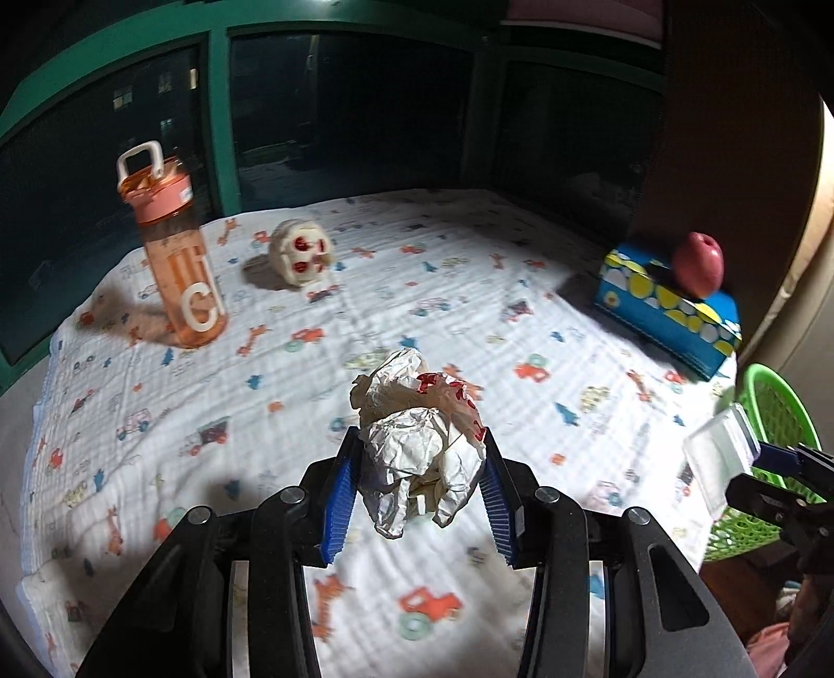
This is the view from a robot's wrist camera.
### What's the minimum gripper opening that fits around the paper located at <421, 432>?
0.037 m

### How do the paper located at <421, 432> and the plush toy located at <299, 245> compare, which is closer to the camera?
the paper

